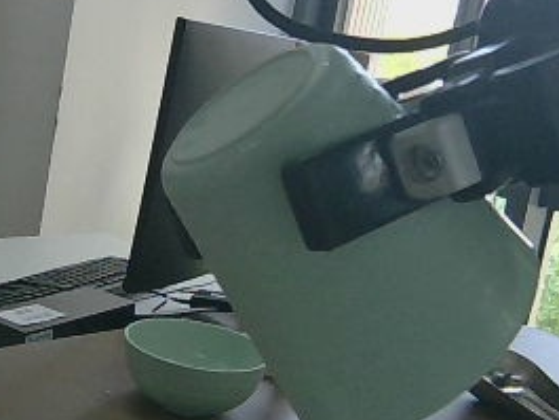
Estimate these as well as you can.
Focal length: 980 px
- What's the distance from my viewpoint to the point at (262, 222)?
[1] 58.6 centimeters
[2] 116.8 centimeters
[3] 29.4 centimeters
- [3]
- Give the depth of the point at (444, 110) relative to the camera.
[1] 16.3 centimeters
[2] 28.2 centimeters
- [2]
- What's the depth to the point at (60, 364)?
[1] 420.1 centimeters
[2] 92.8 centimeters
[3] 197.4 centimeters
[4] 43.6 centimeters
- [2]
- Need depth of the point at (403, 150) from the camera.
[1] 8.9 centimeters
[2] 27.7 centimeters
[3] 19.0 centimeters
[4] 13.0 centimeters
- [2]
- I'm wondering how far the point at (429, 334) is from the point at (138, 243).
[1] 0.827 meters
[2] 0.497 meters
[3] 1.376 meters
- [1]
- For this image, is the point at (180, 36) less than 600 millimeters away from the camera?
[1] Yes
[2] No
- [2]
